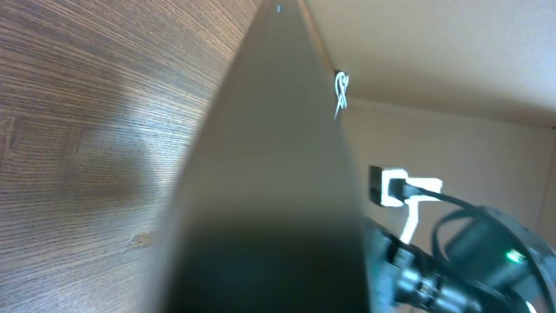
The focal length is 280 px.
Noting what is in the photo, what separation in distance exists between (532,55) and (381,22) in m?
0.280

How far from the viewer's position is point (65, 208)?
0.190 meters

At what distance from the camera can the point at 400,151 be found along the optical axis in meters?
0.957

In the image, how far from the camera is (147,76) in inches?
8.95

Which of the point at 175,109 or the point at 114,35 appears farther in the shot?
the point at 175,109

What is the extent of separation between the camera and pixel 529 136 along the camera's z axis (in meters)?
0.846

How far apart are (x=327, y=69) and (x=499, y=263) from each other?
606 millimetres

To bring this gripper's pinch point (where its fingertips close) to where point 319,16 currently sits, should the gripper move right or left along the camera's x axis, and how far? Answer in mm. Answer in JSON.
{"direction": "right", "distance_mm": 80}

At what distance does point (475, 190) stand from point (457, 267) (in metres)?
0.756

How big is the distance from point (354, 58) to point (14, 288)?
0.709 m

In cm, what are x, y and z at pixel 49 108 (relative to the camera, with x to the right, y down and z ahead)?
(-13.8, -3.0, 16.8)

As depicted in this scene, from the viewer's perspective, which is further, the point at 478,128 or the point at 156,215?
the point at 478,128

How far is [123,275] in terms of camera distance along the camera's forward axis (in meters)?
0.252

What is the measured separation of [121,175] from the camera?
0.741ft

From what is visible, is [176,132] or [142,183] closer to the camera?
[142,183]

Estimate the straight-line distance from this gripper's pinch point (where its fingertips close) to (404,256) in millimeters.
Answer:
212

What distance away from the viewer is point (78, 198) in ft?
0.649

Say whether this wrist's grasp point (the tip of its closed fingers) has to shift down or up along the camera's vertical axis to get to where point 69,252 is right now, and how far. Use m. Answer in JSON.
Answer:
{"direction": "down", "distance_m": 0.035}

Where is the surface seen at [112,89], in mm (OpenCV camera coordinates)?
(-120, -49, 202)

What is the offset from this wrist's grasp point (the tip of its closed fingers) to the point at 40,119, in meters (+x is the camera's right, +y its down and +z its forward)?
(-0.140, -0.056, 0.070)

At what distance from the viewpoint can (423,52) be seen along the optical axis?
23.34 inches

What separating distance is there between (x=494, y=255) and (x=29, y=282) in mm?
362

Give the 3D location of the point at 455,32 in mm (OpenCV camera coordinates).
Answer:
(317, -223, 498)

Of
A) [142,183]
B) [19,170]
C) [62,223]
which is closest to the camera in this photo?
[19,170]

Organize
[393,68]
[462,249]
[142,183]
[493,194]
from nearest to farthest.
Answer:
[142,183]
[462,249]
[393,68]
[493,194]

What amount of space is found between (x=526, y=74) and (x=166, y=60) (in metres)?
0.702

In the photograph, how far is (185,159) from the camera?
292 mm
